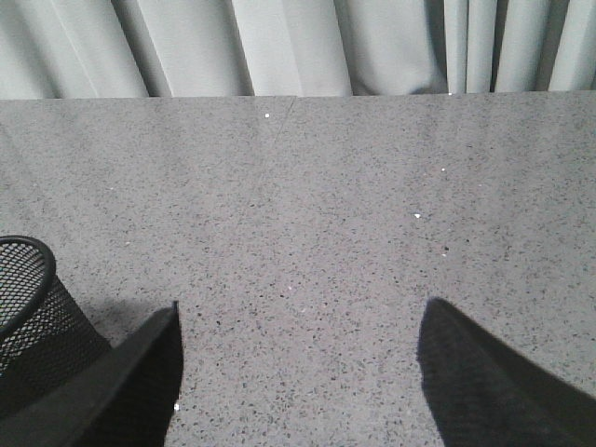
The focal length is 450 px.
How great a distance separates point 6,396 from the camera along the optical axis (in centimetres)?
26.2

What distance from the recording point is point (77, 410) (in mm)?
70

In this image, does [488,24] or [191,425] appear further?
[488,24]

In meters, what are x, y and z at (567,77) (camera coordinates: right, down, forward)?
(0.297, -0.152, 0.513)

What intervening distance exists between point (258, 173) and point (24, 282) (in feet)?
0.765

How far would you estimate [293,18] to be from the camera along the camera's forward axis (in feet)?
1.713

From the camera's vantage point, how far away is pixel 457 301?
0.322 meters

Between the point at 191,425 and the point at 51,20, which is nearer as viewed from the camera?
the point at 191,425

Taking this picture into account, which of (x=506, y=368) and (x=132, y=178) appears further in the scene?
(x=132, y=178)

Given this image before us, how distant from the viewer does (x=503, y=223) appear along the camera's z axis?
372 mm

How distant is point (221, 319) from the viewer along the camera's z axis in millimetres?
335

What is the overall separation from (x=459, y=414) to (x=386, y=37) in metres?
0.526

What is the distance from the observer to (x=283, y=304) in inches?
13.30

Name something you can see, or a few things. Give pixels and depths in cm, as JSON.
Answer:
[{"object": "bucket", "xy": [33, 318], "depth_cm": 24.9}]

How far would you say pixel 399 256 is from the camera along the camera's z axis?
1.180 ft

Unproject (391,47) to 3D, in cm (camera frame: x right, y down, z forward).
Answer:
(10.9, -20.1, 55.6)

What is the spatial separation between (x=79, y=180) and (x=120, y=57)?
0.206m

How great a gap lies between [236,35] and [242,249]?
0.327 metres
